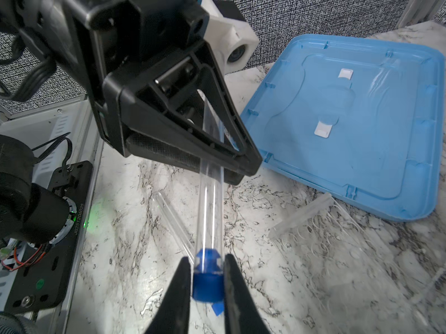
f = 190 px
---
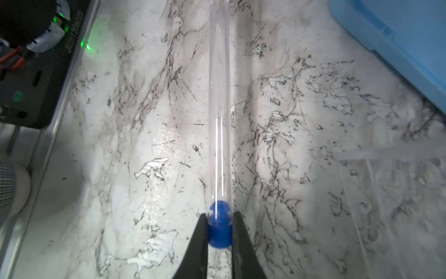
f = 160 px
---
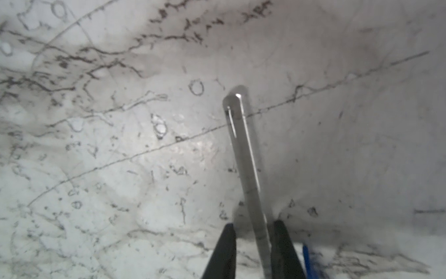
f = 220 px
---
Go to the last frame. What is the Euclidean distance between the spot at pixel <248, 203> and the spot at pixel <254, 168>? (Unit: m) 0.016 m
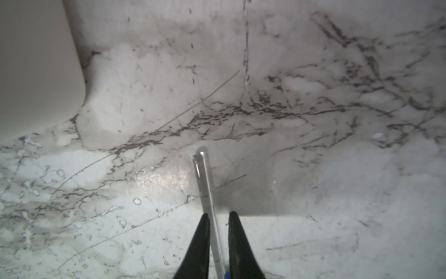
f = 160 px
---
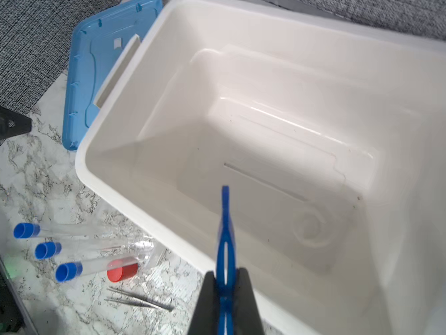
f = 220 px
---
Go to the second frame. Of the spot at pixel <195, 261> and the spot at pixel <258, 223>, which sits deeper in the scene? It's the spot at pixel <258, 223>.
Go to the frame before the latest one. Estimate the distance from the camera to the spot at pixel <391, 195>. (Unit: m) Depth: 0.089 m.
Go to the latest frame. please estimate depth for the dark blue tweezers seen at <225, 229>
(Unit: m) It's roughly 0.084 m from the lens.
